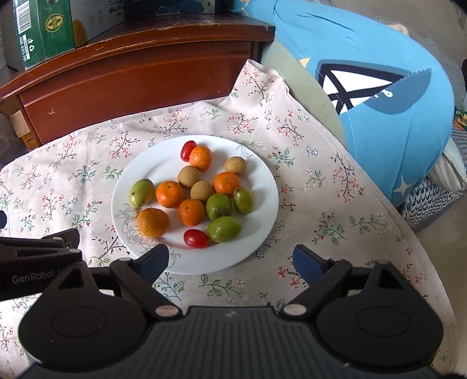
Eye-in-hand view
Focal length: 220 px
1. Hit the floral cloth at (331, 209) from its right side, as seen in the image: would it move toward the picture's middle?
Yes
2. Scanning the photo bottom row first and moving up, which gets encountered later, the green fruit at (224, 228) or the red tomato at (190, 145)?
The red tomato
